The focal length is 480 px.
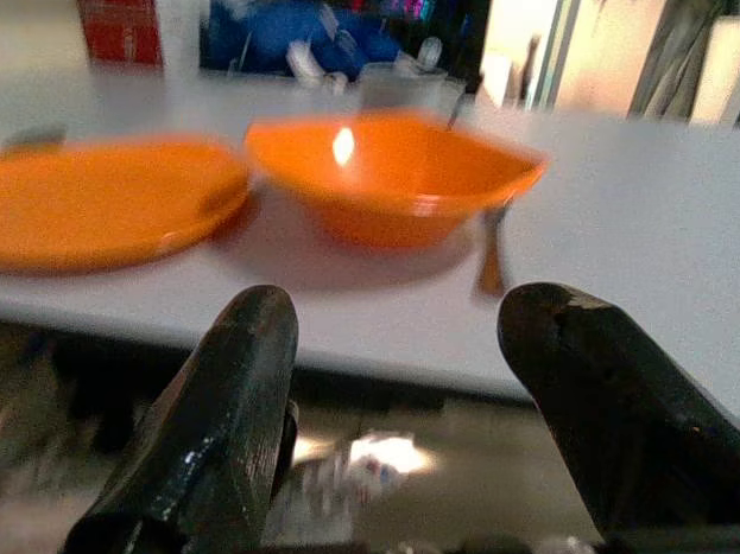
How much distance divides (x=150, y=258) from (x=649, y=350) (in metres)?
0.273

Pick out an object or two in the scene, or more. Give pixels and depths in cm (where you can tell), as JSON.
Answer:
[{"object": "thin utensil", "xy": [489, 253], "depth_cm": 32.3}, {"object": "bowl", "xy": [393, 174]}]

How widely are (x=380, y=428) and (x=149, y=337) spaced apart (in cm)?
87.9

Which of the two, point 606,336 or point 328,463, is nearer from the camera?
point 606,336

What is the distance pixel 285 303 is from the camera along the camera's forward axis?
0.321 ft

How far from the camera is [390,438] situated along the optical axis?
102.7 centimetres

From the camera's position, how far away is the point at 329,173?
35.9cm

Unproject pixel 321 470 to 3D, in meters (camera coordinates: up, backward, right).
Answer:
(-0.367, -0.921, -0.093)

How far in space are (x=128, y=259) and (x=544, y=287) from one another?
0.250 meters

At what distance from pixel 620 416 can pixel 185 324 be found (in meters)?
0.214

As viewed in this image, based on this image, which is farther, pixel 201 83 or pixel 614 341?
pixel 201 83

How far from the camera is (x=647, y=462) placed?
0.063m

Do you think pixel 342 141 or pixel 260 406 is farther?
pixel 342 141

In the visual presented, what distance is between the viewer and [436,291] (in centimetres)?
28.1

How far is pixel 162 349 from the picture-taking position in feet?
0.751

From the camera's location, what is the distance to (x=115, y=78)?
0.774 m

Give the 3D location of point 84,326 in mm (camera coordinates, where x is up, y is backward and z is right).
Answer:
(-24, -234, -138)

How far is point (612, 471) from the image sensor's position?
70mm
